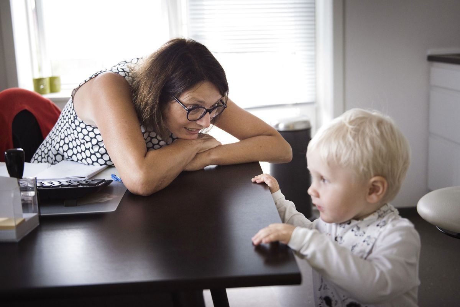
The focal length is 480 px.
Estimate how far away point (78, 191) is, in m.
1.242
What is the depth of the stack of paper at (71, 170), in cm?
155.4
